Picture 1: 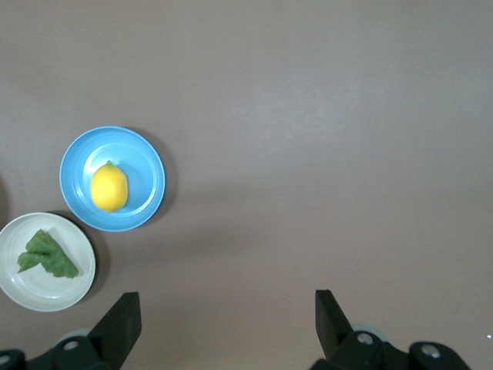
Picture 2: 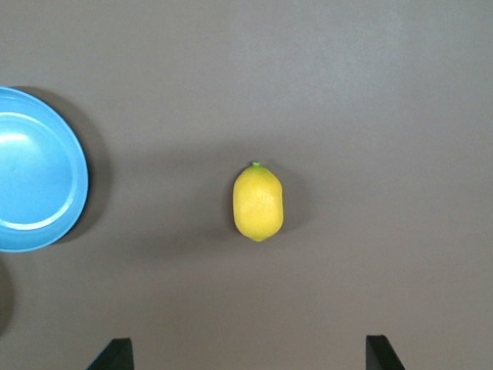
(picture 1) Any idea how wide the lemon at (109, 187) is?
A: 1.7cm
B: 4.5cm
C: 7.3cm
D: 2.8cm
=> C
